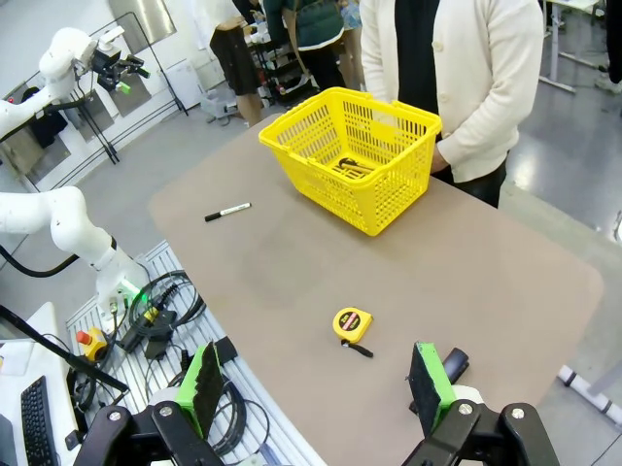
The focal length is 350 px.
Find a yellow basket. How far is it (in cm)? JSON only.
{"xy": [353, 150], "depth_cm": 92.9}
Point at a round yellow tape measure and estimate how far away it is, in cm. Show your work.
Position in the image: (351, 322)
Edge pixels: (353, 308), (353, 348)
Size in pixels = 348 − 308 = 40 px
Actual size ≈ 7.2 cm
Depth = focal length × actual size ÷ size in pixels = 350 × 7.2 ÷ 40 = 63.0 cm
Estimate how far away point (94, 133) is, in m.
3.609
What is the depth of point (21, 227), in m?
0.701
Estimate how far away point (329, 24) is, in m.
1.936
